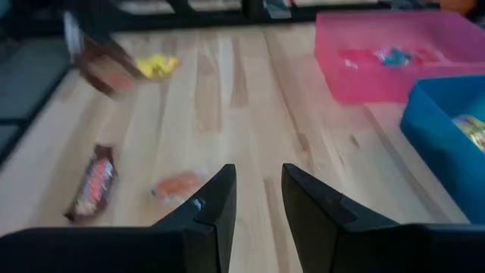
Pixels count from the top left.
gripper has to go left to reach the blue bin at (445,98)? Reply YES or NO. NO.
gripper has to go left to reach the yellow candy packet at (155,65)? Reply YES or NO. YES.
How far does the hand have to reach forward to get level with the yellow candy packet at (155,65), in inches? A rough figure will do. Approximately 14 in.
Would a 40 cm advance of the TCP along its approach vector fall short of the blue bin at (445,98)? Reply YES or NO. NO.
